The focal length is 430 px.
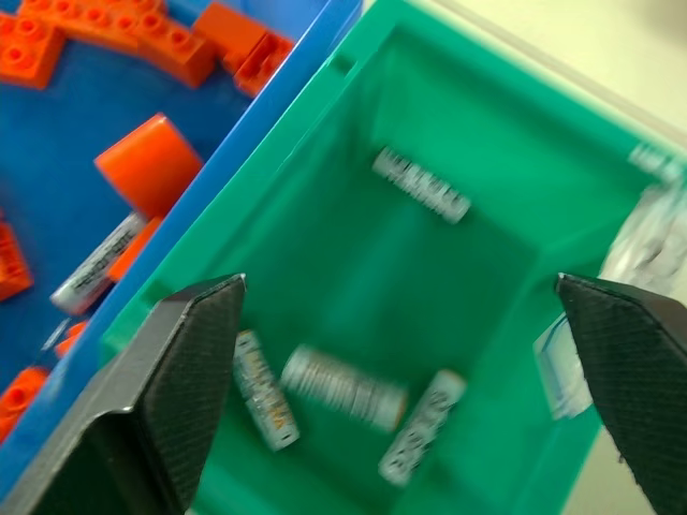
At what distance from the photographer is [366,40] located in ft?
0.435

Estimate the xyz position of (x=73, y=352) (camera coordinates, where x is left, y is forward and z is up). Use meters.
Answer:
(0.078, 0.124, -0.028)

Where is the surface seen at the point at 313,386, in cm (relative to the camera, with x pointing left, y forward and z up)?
(1.0, 17.5, -5.4)

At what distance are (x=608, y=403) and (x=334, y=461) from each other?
11.9 centimetres

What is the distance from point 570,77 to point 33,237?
0.948 ft

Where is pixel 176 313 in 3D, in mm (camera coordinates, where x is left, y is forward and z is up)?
(27, 71, -10)

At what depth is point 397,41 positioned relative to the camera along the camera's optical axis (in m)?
0.140

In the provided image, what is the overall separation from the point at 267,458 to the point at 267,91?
135 mm

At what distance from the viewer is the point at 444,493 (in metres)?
0.156

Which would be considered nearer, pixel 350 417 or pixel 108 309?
pixel 108 309

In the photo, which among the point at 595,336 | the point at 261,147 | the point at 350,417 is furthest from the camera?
the point at 350,417

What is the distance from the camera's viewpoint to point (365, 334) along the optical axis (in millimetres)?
186

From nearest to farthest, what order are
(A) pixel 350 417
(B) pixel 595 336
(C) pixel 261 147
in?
(B) pixel 595 336 < (C) pixel 261 147 < (A) pixel 350 417

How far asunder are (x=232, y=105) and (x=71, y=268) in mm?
106

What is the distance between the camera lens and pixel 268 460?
0.158 m

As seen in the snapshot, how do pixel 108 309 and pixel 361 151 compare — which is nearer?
pixel 108 309

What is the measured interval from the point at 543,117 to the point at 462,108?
0.029 metres

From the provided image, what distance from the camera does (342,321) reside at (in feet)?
0.611

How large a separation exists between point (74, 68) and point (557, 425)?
0.850 ft

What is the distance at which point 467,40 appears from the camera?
13.3 centimetres

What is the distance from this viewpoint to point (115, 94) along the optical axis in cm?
20.9

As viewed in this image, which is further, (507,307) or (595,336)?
(507,307)

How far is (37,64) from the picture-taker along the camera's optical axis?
0.663 ft
